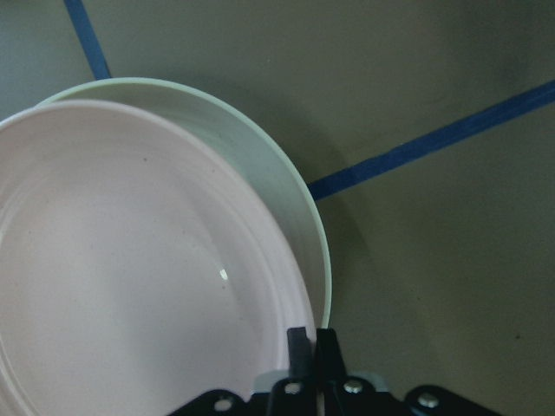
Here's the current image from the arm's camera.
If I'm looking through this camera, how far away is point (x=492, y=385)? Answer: 8.3 inches
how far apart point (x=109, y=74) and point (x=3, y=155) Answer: 2.8 inches
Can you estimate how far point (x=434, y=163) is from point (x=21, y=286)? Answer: 9.4 inches
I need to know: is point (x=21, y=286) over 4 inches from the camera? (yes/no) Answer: yes
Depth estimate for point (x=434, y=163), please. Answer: 8.1 inches
